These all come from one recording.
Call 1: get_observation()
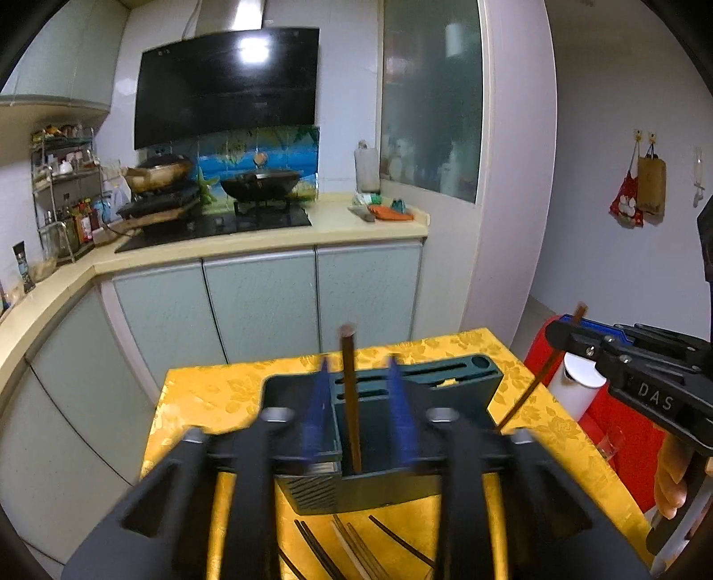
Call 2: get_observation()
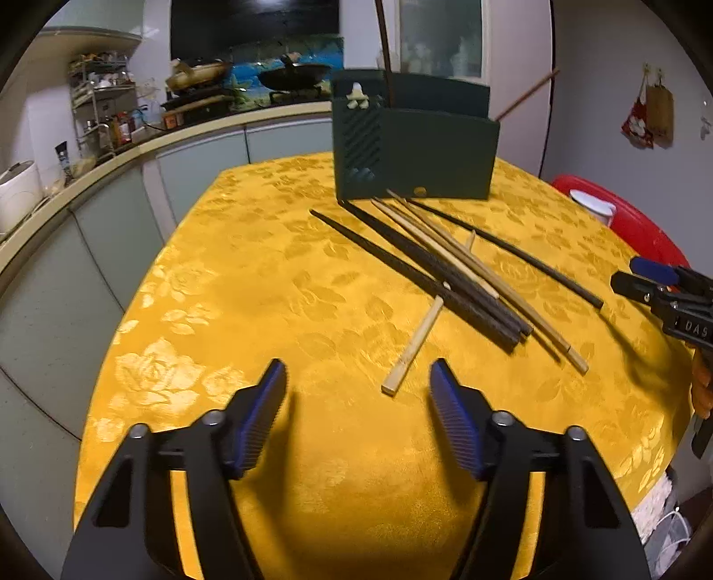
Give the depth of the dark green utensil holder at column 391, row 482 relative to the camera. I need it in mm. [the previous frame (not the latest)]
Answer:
The dark green utensil holder at column 391, row 482 sits about 201 mm away.
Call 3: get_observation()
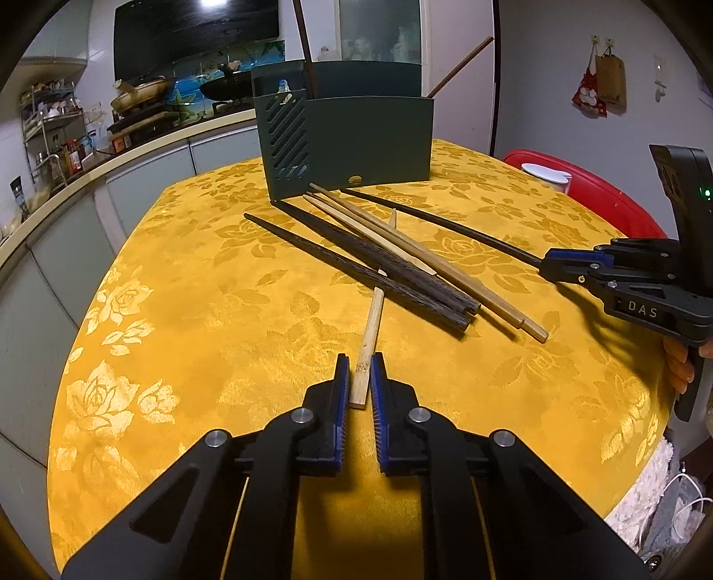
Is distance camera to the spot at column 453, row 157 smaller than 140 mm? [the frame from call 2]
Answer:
no
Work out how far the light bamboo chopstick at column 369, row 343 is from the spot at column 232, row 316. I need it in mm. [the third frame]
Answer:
Roughly 88 mm.
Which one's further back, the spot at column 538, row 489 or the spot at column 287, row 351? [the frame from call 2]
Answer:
Probably the spot at column 287, row 351.
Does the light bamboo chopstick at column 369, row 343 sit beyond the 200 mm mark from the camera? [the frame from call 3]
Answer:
no
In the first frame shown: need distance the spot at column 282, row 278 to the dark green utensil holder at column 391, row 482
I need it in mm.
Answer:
roughly 739 mm
